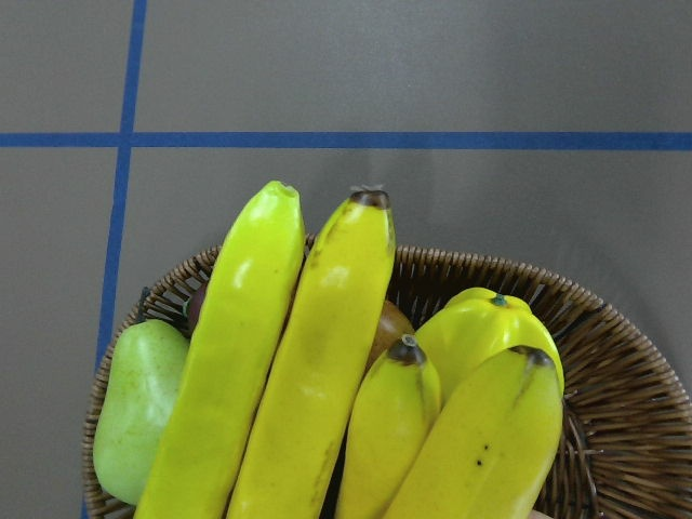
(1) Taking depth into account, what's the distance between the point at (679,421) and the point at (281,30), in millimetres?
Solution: about 306 millimetres
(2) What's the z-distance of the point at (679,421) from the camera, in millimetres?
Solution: about 224 millimetres
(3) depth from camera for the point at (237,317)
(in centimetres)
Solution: about 19 centimetres
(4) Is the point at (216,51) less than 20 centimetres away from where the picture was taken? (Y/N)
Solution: N
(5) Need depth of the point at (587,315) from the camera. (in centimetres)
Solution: about 24 centimetres
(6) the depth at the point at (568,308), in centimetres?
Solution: about 24 centimetres
